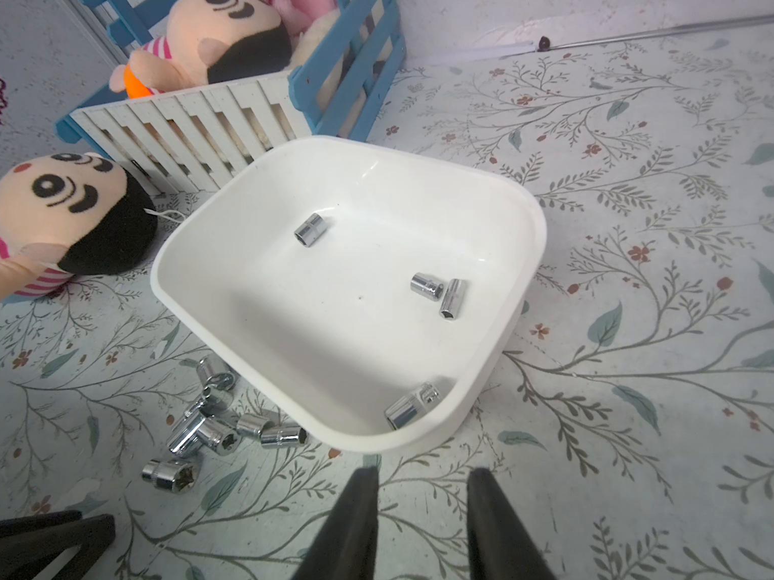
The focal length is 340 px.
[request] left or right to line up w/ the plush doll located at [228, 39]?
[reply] left
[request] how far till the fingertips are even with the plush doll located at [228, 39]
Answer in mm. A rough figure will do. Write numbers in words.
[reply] three hundred fourteen millimetres
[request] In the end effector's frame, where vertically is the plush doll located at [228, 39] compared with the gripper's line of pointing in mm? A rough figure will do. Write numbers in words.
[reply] one hundred forty-seven millimetres up
